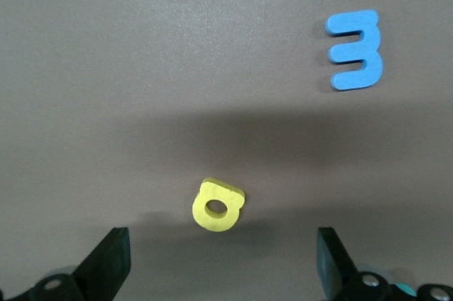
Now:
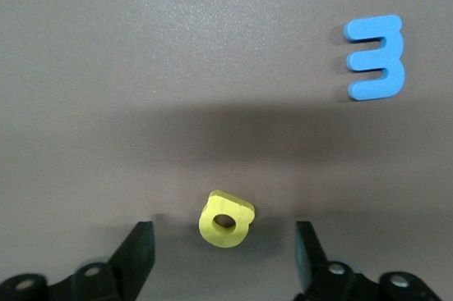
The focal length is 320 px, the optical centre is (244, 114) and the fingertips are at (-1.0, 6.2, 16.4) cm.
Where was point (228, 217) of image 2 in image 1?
[220, 202]
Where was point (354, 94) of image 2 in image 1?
[336, 85]
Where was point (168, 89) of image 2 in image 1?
[162, 83]
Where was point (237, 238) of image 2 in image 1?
[228, 222]
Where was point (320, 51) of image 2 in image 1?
[303, 45]
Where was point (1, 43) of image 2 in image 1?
[5, 41]
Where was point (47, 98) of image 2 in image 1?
[49, 93]
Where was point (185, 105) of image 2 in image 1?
[178, 98]
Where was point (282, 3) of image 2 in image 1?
[267, 1]
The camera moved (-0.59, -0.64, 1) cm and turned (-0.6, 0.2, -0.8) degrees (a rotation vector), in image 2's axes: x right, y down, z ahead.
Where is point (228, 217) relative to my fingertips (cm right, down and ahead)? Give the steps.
Match in image 1: (220, 202)
Lens distortion: small
Without the rotation = (220, 202) rotated by (0.6, -0.2, 0.8) degrees = (218, 198)
Parallax in y = 198 - 217 = -19 px
Pixels from centre = 198 - 114 = 84 px
Depth = (focal length * move down - pixels from centre * move ahead) / parallax = (320 * (-0.64) - 84 * 1) / (-19) = (-204.8 - 84) / (-19) = -288.8 / (-19) = 15.2 cm
Right of the camera = (x - centre x) * depth / focal length = (228 - 244) * 15.2 / 320 = -0.8 cm
Down from the camera = (y - centre y) * depth / focal length = (217 - 114) * 15.2 / 320 = 4.9 cm
From the fingertips = (right, down, depth) - fingertips = (-0.8, 4.9, 15.2) - (-1.0, 6.2, 16.4) = (0.2, -1.3, -1.2) cm
Between the fingers? maybe
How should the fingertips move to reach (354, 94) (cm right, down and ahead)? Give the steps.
Match in image 1: (336, 85)
Lens distortion: small
Without the rotation = (336, 85) rotated by (0.6, -0.2, 0.8) degrees = (335, 83)
Parallax in x = 335 - 354 = -19 px
Pixels from centre = 335 - 244 = 91 px
Depth = (focal length * move right - pixels from centre * move ahead) / parallax = (320 * (-0.59) - 91 * 1) / (-19) = (-188.8 - 91) / (-19) = -279.8 / (-19) = 14.7 cm
Right of the camera = (x - centre x) * depth / focal length = (354 - 244) * 14.7 / 320 = 5.1 cm
Down from the camera = (y - centre y) * depth / focal length = (94 - 114) * 14.7 / 320 = -0.9 cm
From the fingertips = (right, down, depth) - fingertips = (5.1, -0.9, 14.7) - (-1.0, 6.2, 16.4) = (6.1, -7.1, -1.7) cm
Between the fingers? no
